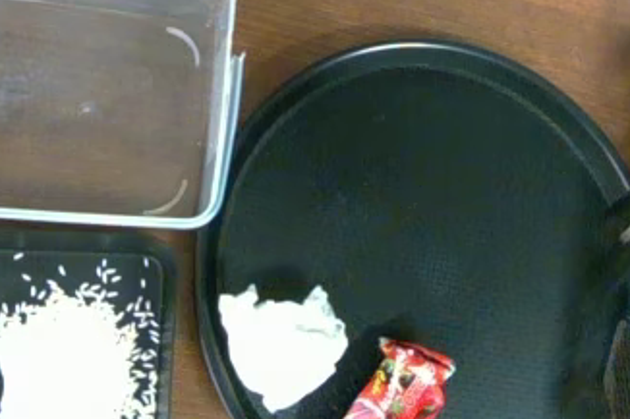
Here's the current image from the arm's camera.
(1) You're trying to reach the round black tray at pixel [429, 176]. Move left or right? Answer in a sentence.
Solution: Horizontally, the round black tray at pixel [429, 176] is offset from the gripper to the right.
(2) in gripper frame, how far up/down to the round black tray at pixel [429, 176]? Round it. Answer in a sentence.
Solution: In the end effector's frame, the vertical correction needed to align with the round black tray at pixel [429, 176] is 7 inches down.
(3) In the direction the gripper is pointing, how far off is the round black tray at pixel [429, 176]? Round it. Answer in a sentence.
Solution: For the fingertips to be even with the round black tray at pixel [429, 176], the arm must advance 14 inches.
